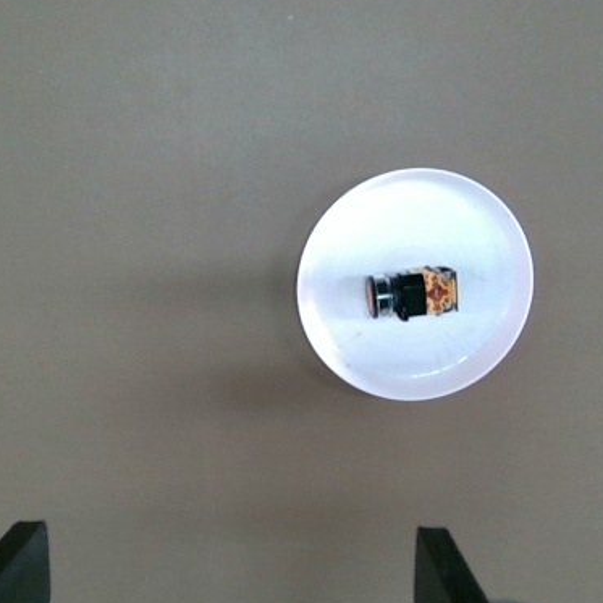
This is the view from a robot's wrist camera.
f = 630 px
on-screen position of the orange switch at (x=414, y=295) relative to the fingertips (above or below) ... above
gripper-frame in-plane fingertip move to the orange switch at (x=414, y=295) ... 11.7 cm right, then 3.8 cm up
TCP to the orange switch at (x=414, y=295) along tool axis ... 31.9 cm
